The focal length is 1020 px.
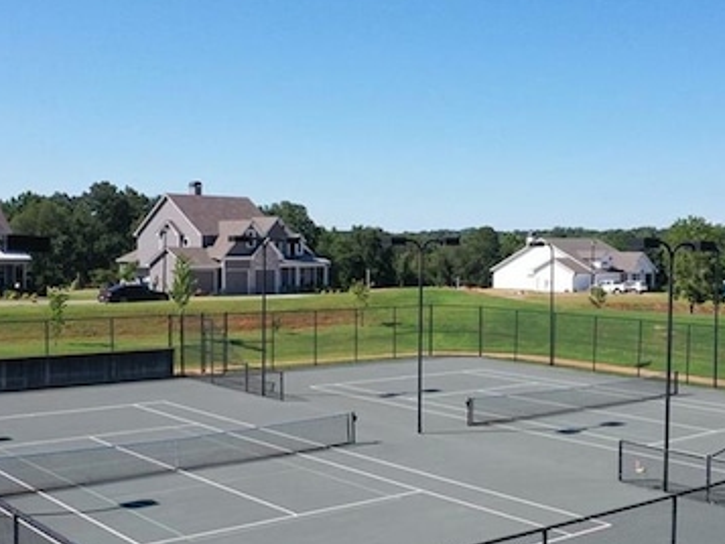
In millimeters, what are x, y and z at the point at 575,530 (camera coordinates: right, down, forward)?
(4444, 5403, 20811)

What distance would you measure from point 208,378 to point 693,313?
145 ft

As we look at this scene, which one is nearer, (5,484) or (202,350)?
(5,484)

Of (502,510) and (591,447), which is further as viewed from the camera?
(591,447)

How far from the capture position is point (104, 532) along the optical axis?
21.0 metres

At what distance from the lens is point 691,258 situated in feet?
241

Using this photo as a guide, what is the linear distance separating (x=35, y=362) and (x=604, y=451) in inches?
968

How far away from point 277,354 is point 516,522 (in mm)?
34491

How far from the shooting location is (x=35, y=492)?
80.2 ft

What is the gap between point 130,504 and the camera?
23501mm

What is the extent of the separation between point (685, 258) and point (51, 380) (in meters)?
49.2

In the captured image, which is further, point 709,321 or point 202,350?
point 709,321

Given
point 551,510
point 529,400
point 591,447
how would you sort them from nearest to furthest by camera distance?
1. point 551,510
2. point 591,447
3. point 529,400

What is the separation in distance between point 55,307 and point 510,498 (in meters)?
34.2

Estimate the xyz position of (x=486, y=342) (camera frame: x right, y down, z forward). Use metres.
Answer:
(7.44, 4.21, 60.56)

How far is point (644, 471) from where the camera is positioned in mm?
25868

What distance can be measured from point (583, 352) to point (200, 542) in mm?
39547

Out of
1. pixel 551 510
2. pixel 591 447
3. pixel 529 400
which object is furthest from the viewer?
pixel 529 400

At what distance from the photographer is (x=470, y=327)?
63.3 metres

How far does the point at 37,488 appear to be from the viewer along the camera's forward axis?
2477cm

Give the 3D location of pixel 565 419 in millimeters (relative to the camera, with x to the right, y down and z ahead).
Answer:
(7170, 5202, 35387)

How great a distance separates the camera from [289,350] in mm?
56682

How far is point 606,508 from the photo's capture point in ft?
74.2
